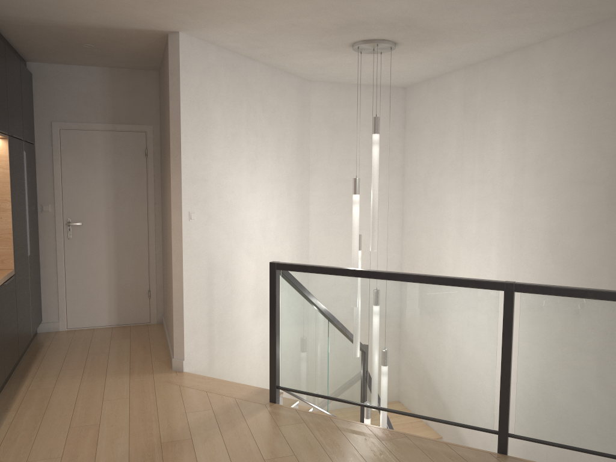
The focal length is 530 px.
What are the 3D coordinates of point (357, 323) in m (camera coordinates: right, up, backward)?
(0.32, -0.60, -3.44)

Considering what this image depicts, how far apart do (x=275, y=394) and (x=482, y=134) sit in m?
3.12

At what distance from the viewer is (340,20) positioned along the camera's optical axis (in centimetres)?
379

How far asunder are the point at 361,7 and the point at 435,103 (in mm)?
2588

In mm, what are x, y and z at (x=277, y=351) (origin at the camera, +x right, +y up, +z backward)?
(-213, -844, -3734)

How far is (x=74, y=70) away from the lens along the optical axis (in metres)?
5.34

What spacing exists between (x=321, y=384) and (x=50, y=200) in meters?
3.50

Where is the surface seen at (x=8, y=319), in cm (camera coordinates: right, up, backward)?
(-224, -66, -398)

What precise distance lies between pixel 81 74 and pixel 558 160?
452 cm

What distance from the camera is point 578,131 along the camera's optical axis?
4008 mm

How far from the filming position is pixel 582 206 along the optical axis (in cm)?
399

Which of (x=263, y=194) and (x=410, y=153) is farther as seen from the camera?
(x=410, y=153)

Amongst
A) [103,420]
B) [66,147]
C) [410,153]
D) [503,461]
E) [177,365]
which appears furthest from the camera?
[410,153]

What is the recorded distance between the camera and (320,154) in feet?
20.5

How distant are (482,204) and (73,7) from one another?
150 inches

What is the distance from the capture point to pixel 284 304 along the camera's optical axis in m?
3.68

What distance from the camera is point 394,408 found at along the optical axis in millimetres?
3378

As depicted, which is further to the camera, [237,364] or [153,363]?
[237,364]

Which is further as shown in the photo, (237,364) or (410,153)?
(410,153)

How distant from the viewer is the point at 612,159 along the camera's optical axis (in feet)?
12.2

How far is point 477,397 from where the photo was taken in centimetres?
314

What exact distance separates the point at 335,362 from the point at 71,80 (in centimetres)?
393

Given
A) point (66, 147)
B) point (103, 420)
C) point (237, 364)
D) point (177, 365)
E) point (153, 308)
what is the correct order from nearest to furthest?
point (103, 420), point (177, 365), point (237, 364), point (66, 147), point (153, 308)
